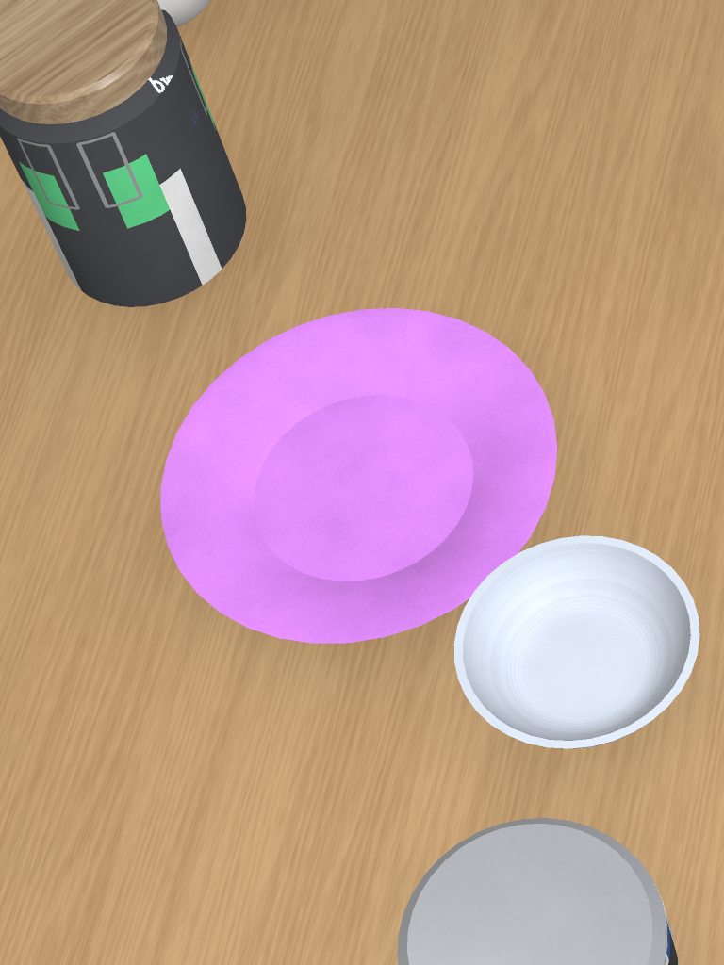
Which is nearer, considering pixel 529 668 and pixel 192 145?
pixel 529 668

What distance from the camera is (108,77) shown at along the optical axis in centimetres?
96.1

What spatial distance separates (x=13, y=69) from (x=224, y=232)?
0.378 ft

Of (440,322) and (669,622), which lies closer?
(669,622)

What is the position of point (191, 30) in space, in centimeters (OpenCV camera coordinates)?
(-7.2, -19.2, 114.3)

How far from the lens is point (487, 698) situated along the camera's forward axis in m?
0.907

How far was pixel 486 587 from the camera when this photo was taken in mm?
925

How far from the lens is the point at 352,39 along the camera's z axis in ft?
3.671

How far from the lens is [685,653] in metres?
0.896

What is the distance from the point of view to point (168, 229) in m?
1.021

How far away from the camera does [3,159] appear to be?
1124 millimetres

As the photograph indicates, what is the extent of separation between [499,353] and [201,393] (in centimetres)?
11.9

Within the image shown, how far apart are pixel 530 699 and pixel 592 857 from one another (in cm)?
8.6

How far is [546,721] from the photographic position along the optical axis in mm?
908

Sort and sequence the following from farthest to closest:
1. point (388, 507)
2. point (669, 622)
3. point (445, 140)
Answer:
point (445, 140) → point (388, 507) → point (669, 622)

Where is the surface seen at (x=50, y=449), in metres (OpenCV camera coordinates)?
(-0.119, -0.013, 1.029)

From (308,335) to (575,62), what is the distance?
17.0 cm
